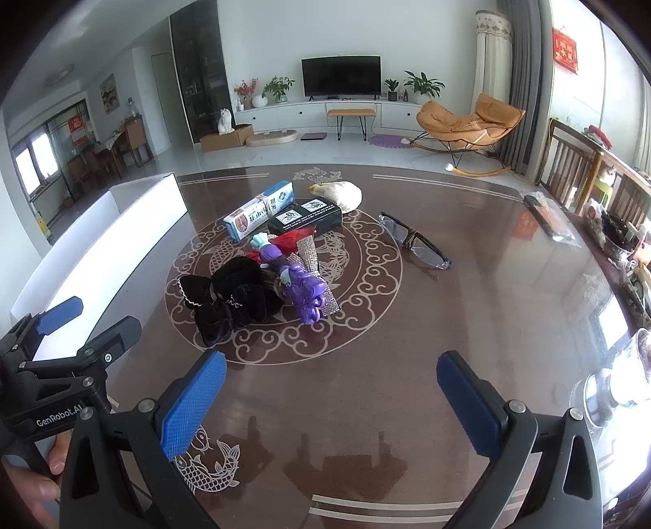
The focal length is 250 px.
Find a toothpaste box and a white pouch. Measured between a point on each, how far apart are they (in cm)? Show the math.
Toothpaste box: at (258, 216), depth: about 40.6 cm
White pouch: at (342, 193), depth: about 40.0 cm
Offset in the image plane: about 14.6 cm
Depth offset = 40.6 - 40.0 = 0.6 cm
Distance = sqrt(offset in the image plane^2 + depth offset^2) = sqrt(14.6^2 + 0.6^2) = 14.6 cm
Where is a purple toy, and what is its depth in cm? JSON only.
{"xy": [305, 289], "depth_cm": 23.1}
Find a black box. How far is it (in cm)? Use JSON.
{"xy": [307, 220], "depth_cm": 36.0}
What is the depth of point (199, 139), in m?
2.765
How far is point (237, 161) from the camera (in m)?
2.168
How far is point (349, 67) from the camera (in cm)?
197.8
